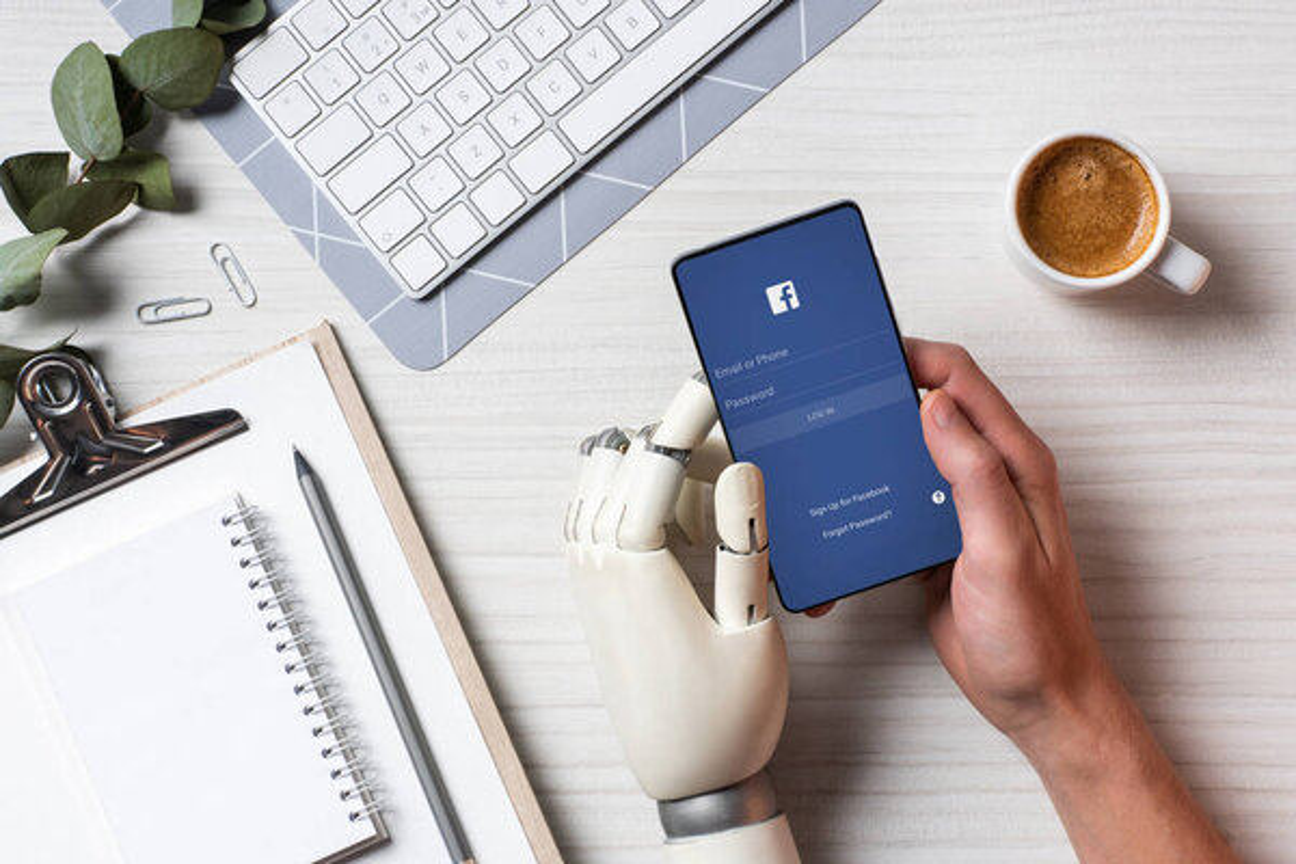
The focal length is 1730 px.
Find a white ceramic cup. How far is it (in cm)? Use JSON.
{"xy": [1152, 258], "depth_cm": 62.3}
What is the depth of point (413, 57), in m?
0.66
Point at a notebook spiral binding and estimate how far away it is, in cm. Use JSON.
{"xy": [303, 664], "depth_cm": 64.5}
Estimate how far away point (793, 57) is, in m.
0.66
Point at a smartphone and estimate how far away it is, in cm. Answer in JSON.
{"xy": [821, 405], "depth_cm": 61.5}
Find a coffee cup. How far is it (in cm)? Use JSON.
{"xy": [1096, 217], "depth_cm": 63.7}
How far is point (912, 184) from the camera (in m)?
0.66
